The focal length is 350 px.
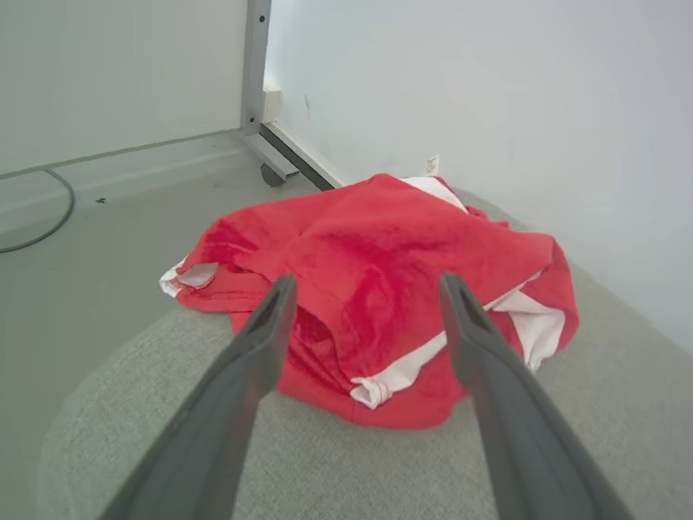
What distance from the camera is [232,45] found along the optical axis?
74.4cm

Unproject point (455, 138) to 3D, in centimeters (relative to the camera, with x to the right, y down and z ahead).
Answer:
(20.4, -22.8, 65.2)

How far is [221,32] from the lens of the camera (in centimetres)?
71.5

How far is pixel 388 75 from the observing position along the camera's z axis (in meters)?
0.696

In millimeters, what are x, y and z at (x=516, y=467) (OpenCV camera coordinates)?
(30, 37, 58)

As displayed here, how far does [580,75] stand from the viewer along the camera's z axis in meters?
0.498

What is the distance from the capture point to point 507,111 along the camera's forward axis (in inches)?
22.72

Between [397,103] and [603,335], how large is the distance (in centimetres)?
55.9

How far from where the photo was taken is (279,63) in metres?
0.874

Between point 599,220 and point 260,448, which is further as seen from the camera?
point 599,220

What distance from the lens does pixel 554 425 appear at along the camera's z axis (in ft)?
0.196

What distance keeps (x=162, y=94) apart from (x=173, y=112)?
46mm

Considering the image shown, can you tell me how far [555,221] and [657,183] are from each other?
15.0cm

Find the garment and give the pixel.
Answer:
(372,237)

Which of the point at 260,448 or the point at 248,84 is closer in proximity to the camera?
the point at 260,448

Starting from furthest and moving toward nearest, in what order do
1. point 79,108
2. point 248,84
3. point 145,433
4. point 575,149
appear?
point 248,84 → point 79,108 → point 575,149 → point 145,433

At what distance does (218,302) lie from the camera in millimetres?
272

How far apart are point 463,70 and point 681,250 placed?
1.478 feet
